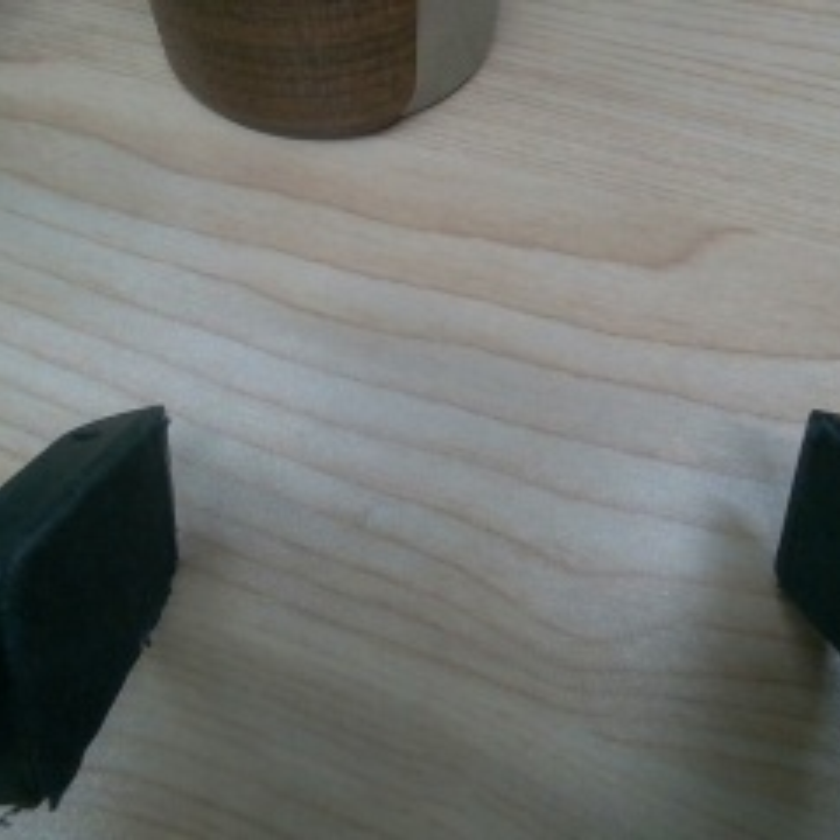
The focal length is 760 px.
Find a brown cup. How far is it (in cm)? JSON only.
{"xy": [316, 68], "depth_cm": 12.3}
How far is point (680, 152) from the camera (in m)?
0.136
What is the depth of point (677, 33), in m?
0.151
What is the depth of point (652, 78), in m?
0.145
